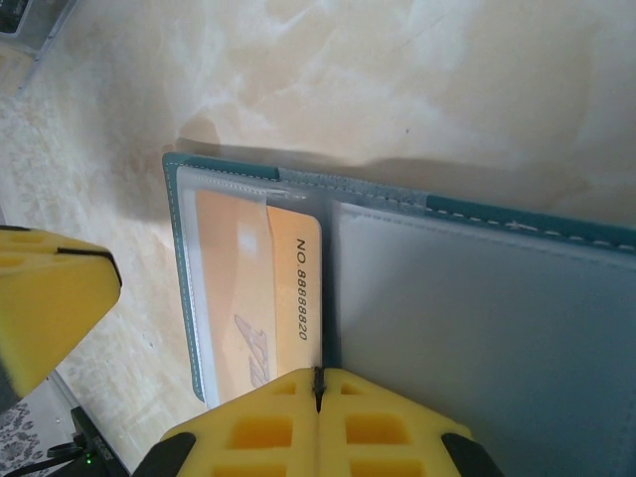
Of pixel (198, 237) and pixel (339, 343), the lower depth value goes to pixel (339, 343).
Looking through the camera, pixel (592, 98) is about 5.5 cm away.
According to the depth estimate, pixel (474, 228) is 6.4 cm from the camera.
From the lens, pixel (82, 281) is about 11.6 cm away.
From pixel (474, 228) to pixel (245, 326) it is 7.3 cm.
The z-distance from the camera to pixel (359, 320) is 8.4 cm.
